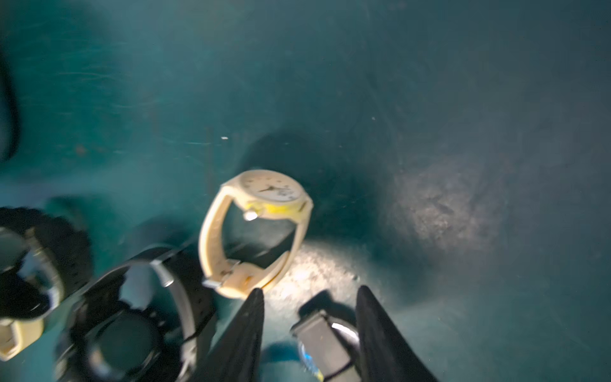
teleop here, will the watch seen at (270, 196) fit between the pads at 0.029 meters open? No
Depth of the watch seen at (270, 196) from the viewer? (in m) Answer in a sentence. It's roughly 0.095 meters from the lens.
